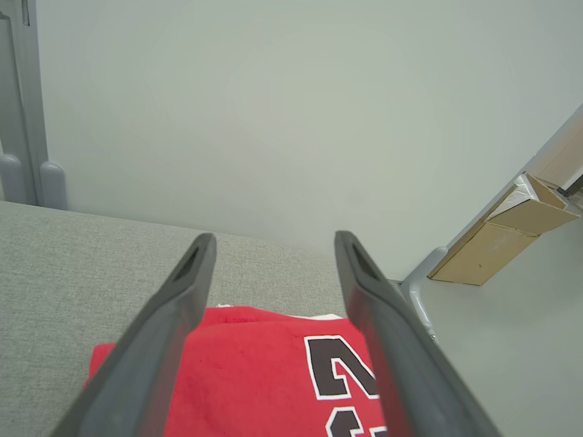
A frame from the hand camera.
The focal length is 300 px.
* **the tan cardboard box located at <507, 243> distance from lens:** 1097 millimeters
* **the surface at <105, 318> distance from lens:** 231 millimeters
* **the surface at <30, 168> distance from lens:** 509 millimeters
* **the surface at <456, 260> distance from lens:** 1132 millimeters
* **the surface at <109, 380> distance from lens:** 58 millimeters
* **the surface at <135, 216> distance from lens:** 619 millimeters
